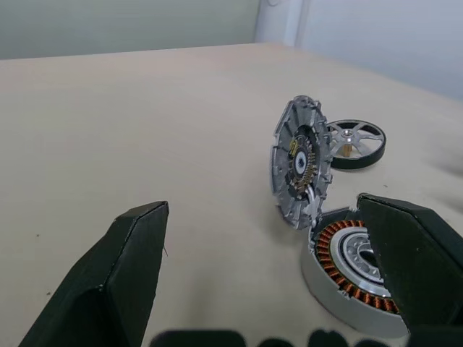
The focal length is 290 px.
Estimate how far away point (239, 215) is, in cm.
23.2
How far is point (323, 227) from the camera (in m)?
0.197
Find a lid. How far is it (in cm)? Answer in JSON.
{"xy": [301, 158], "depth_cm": 18.2}
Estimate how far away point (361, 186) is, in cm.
27.5
